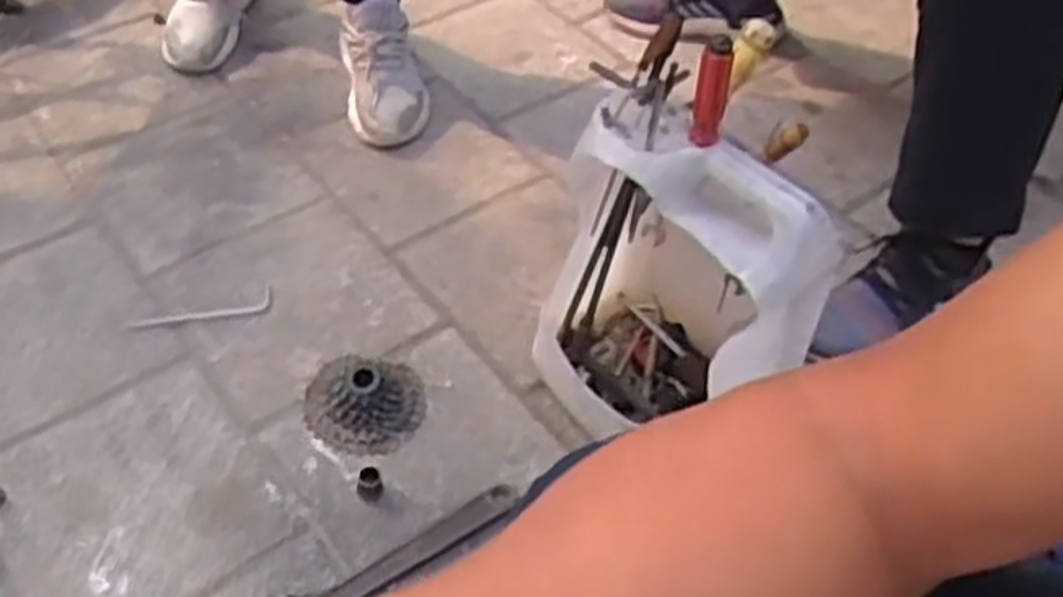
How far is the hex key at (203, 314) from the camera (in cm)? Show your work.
Opposite edges: (130, 329), (272, 293)
Real size ≈ 15.4 cm
Size in pixels = √((272 − 130)² + (329 − 293)²) = 146 px
Focal length ≈ 1050 px
Depth = focal length × real size ÷ size in pixels = 1050 × 15.4 ÷ 146 = 110.8 cm
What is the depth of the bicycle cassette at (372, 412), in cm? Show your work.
Opposite edges: (302, 406), (426, 406)
Real size ≈ 11.9 cm
Size in pixels = 426 − 302 = 124 px
Depth = focal length × real size ÷ size in pixels = 1050 × 11.9 ÷ 124 = 100.8 cm
